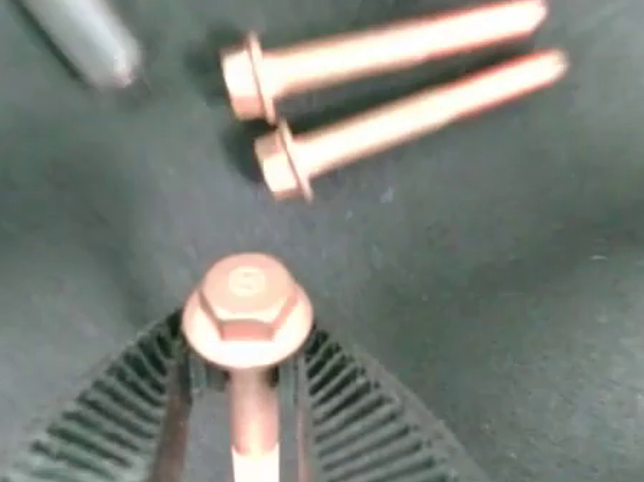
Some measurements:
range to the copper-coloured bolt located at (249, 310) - 111 mm
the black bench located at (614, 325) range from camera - 180 mm
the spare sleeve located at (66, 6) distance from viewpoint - 138 mm
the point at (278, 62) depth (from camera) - 144 mm
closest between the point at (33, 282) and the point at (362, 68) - the point at (362, 68)
